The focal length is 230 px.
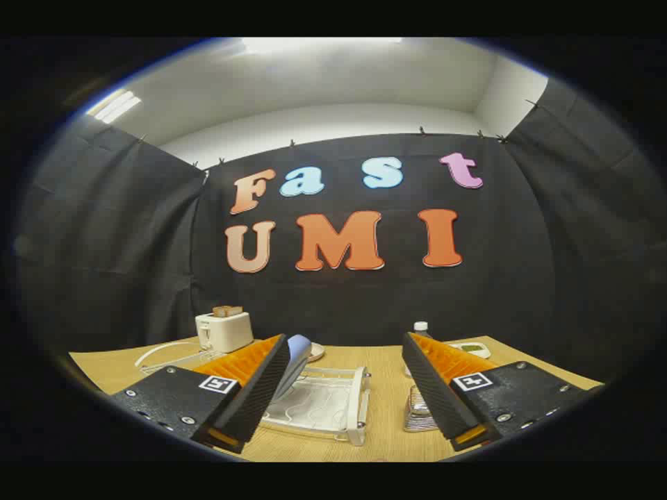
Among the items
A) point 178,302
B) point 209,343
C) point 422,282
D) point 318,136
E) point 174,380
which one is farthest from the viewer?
point 318,136

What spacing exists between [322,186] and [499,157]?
0.817m

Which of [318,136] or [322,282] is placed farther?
[318,136]

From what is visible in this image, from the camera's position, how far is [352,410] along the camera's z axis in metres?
0.236

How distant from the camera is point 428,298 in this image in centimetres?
71.0

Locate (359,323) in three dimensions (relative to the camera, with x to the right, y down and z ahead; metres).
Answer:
(0.088, 0.290, 0.738)

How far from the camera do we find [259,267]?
34.25 inches

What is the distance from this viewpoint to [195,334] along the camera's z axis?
35.11 inches

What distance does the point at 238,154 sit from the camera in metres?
1.278

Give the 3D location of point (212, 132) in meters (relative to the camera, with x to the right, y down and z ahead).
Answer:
(-0.963, -1.074, 1.387)

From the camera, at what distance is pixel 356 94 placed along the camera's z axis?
1.313 meters

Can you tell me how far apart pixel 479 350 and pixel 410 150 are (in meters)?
0.888

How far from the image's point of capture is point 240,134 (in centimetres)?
132.0

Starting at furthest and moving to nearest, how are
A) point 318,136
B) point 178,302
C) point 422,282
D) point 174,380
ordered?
point 318,136 > point 178,302 > point 422,282 > point 174,380

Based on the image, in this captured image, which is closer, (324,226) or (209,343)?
(209,343)

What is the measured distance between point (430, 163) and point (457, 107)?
125.4 centimetres

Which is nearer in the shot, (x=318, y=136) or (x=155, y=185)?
(x=155, y=185)

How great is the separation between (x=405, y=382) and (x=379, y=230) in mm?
569

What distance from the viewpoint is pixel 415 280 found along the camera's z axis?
73.1cm

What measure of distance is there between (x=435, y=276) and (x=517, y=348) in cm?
51.0

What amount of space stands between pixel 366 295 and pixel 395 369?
0.309 m

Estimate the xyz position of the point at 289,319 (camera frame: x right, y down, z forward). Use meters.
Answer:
(-0.165, 0.292, 0.795)

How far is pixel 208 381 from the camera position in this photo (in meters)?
0.065
